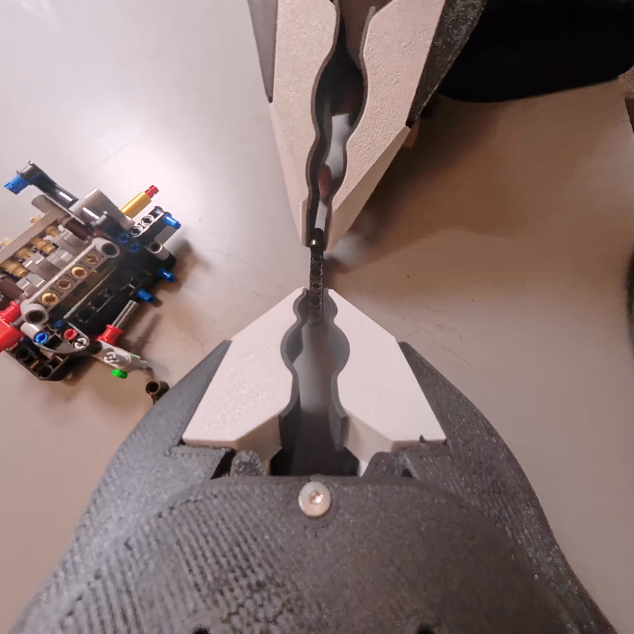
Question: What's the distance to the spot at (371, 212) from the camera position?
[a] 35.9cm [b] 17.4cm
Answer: b

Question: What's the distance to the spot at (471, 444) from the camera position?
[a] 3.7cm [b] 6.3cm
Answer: b

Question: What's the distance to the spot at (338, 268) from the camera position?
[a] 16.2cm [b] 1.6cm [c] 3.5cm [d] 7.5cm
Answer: a

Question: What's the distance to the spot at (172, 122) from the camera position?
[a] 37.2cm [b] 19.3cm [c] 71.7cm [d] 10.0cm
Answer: b

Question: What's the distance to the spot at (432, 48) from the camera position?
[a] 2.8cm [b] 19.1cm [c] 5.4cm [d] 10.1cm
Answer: d

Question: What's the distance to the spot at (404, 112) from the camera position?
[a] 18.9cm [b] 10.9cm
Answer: b

